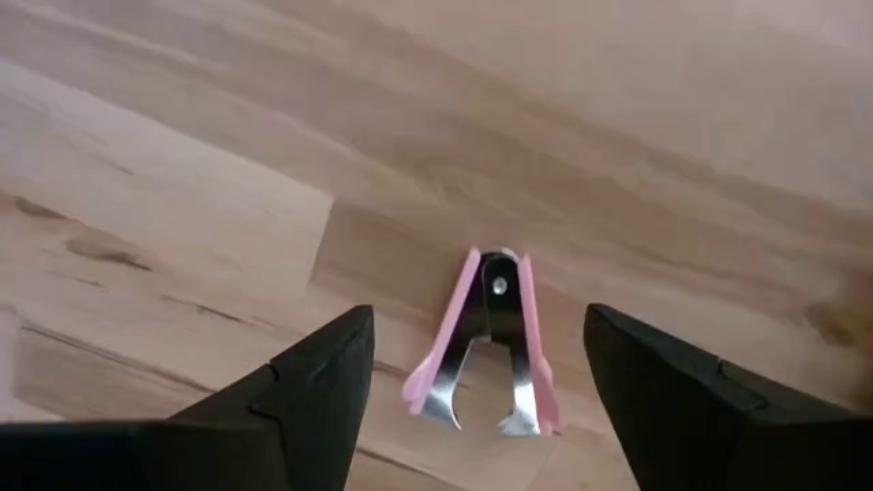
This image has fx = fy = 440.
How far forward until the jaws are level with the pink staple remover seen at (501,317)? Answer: 0.027 m
